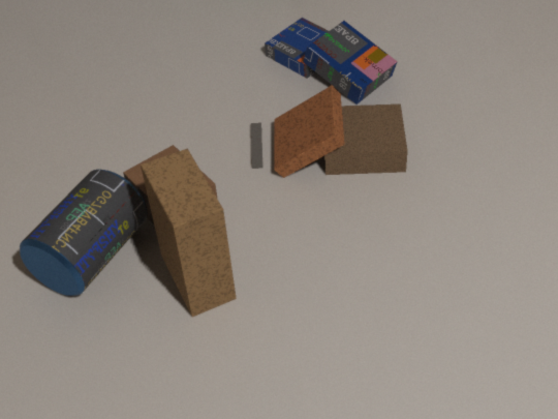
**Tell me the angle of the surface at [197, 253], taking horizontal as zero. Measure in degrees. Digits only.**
90

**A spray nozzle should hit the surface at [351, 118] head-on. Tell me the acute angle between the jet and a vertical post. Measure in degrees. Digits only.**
0

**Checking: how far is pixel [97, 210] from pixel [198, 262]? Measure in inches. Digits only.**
4.9

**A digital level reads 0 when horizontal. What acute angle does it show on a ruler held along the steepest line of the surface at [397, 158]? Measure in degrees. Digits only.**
90

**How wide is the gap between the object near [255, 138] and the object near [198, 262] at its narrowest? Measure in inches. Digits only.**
4.4

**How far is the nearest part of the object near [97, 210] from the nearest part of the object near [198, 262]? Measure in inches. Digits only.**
1.0

